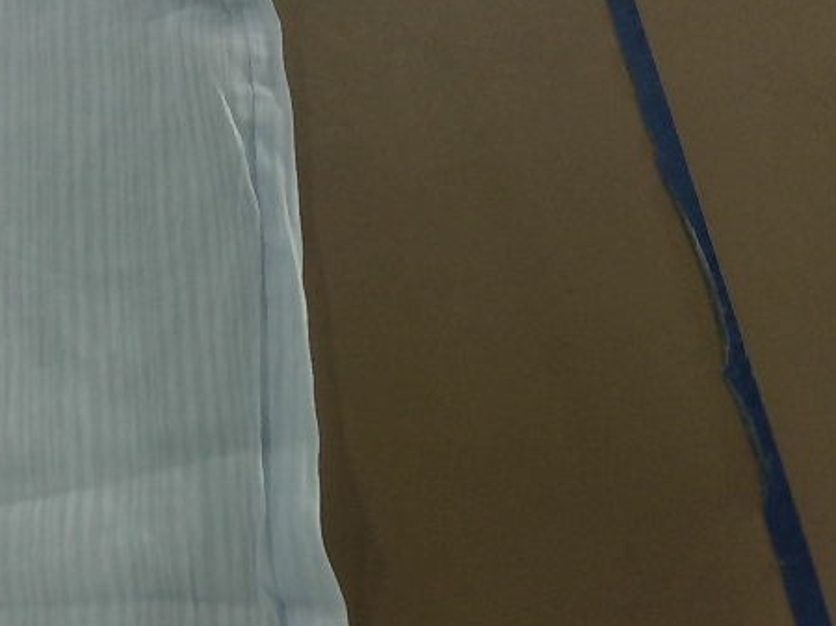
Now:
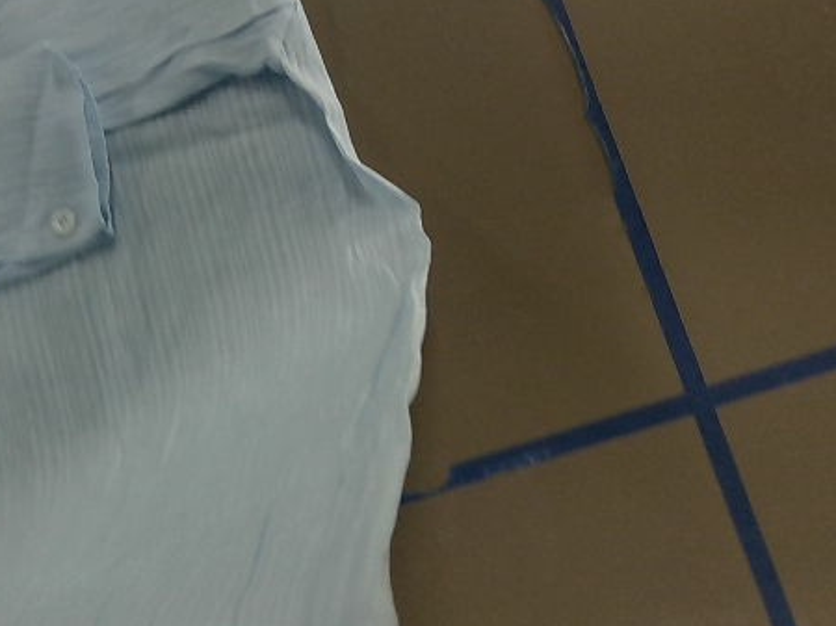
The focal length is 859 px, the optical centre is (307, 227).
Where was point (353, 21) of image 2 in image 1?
[375, 183]
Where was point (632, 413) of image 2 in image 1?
out of view
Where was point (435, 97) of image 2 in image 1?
[489, 316]
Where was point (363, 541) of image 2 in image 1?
out of view
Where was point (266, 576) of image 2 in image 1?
out of view
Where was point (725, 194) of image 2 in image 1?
out of view
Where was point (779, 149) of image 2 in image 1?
out of view
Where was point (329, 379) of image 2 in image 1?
out of view
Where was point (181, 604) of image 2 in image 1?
out of view
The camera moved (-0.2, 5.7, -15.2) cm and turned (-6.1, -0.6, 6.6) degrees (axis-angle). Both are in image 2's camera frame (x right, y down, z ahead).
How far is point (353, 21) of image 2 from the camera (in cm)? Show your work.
Match in image 1: (375, 183)
Lens distortion: small
Without the rotation = (375, 183) rotated by (6.1, 0.6, -6.6) degrees = (374, 82)
Shift in y = 82 - 21 = 61 px
Pixels from centre = 82 - 227 = -145 px
Depth = (focal length * move down - pixels from centre * move ahead) / shift = (859 * 5.7 - (-145) * (-15.2)) / 61 = (4896.3 - 2204) / 61 = 2692.3 / 61 = 44.1 cm
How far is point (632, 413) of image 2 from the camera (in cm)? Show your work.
Match in image 1: out of view, so can't triangulate
Depth ~ 39.4 cm
